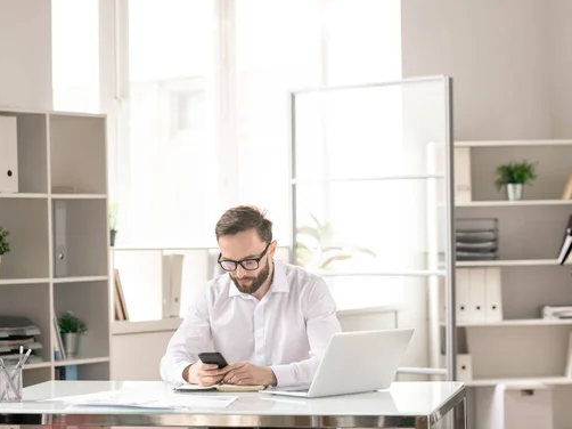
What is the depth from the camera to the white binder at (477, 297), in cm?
622.3
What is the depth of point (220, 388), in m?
3.828
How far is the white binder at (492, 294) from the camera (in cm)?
624.2
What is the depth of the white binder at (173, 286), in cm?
566.8
